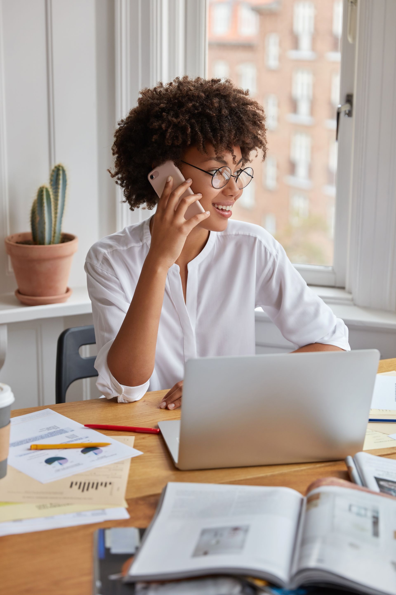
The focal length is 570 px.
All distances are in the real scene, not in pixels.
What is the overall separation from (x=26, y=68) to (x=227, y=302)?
1.28 metres

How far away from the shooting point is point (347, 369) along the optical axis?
0.91 m

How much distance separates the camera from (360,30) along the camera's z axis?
2.12 m

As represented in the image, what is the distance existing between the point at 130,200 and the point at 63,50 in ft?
3.02

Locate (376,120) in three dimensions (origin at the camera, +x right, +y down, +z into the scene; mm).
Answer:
(665, -660, 2117)

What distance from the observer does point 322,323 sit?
5.15 ft

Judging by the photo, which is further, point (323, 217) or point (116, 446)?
point (323, 217)

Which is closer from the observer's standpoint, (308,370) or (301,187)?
(308,370)

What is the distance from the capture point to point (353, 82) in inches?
88.3

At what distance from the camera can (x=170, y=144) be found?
146cm

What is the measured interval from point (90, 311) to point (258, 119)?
107 cm

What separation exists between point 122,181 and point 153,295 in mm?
468

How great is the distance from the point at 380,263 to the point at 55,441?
5.15 feet

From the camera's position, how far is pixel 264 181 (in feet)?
8.47

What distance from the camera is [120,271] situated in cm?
155

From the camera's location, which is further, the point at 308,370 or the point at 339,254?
the point at 339,254

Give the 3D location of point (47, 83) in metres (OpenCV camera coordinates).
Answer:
(-0.59, -0.83, 2.22)

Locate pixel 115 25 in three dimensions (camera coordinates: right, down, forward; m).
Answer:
(-0.33, -1.09, 2.28)

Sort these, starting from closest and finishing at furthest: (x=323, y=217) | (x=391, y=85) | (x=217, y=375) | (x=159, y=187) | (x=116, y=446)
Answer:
(x=217, y=375), (x=116, y=446), (x=159, y=187), (x=391, y=85), (x=323, y=217)

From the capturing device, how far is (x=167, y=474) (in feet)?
3.15

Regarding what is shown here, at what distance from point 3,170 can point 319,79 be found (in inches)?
51.5

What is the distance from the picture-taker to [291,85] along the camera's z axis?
94.2 inches

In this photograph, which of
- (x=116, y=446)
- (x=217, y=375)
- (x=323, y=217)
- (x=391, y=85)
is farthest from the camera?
(x=323, y=217)
